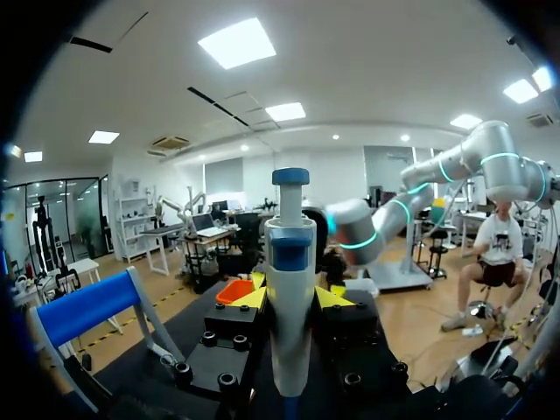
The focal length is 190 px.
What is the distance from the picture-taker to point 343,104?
2.545 metres

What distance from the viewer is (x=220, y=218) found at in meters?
5.286

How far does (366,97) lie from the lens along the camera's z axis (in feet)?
7.250

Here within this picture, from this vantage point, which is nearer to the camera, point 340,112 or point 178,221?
point 340,112

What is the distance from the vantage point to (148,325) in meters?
1.241

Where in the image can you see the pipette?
[290,280]

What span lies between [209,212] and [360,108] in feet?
10.738

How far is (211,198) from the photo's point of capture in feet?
19.475

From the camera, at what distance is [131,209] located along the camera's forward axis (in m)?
3.352

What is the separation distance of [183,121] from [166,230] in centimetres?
193.4

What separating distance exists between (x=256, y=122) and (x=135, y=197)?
11.253 feet

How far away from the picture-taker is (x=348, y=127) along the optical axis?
3397 millimetres

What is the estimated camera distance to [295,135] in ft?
12.962

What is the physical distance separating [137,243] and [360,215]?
4.835 metres

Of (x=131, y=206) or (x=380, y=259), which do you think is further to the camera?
(x=131, y=206)

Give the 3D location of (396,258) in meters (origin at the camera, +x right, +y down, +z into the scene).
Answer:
(1.876, 0.690, 2.795)

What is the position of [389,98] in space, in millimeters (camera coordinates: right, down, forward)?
(1545, -1847, 2091)

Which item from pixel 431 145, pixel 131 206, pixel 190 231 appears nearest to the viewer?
pixel 190 231
